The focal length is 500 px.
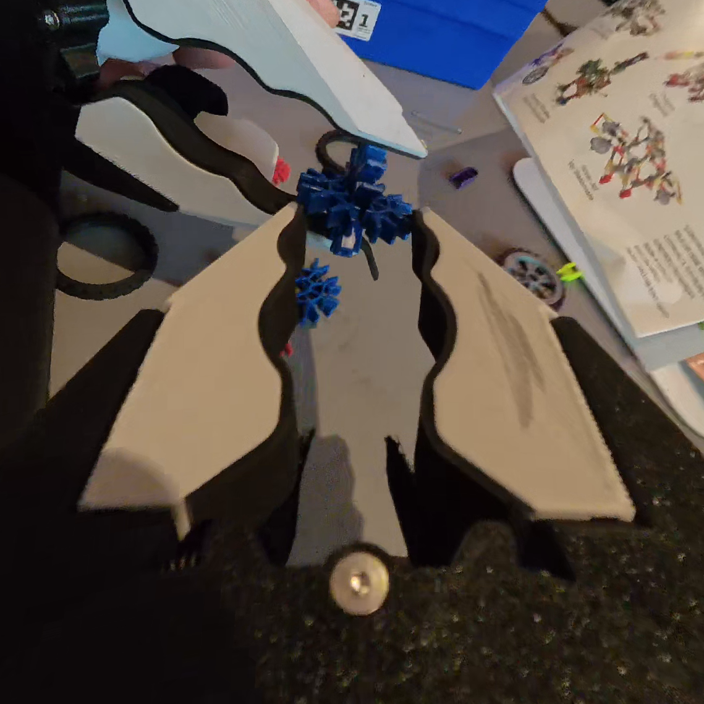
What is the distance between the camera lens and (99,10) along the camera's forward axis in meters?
0.14

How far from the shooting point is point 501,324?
0.300 ft

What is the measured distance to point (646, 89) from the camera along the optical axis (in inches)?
7.73

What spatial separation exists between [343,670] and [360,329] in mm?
195

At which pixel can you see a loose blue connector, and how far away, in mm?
(316,293), 236 mm

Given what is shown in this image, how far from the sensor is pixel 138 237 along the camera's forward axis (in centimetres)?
22.5

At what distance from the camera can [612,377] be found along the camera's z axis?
8.3cm

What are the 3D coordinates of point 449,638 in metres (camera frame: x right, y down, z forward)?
(0.009, 0.026, 0.053)

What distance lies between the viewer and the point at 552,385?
3.18 inches

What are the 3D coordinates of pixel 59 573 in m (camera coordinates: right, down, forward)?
(-0.032, 0.023, 0.062)

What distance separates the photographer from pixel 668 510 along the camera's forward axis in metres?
0.07

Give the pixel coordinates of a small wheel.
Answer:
(533,275)

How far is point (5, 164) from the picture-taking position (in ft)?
0.64
